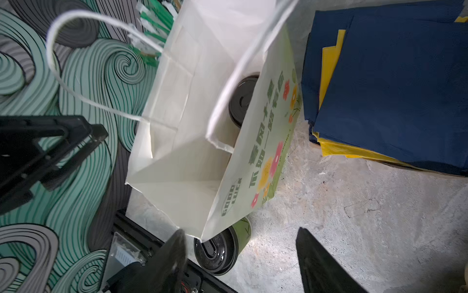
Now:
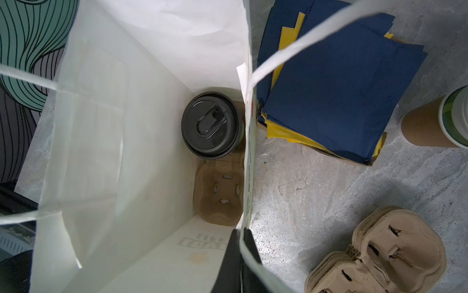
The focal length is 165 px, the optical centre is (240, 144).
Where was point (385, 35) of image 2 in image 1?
[457, 20]
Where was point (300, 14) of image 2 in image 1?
[340, 31]
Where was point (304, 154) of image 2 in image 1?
[371, 169]
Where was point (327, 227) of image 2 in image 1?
[421, 259]
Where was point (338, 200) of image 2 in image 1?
[431, 223]
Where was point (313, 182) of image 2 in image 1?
[390, 202]
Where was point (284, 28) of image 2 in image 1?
[324, 48]
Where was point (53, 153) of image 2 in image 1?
moved
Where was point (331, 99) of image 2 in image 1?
[394, 105]
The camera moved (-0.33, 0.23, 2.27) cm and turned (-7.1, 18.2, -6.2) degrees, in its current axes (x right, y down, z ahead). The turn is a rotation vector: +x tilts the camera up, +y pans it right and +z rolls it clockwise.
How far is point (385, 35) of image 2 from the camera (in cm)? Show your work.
Same point in image 1: (457, 20)
Lens distortion: small, but non-square pixels can throw off triangulation
Depth ≈ 27.6 cm
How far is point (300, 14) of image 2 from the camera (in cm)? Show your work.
Same point in image 1: (340, 31)
Lens distortion: small, but non-square pixels can throw off triangulation
Depth ≈ 28.3 cm
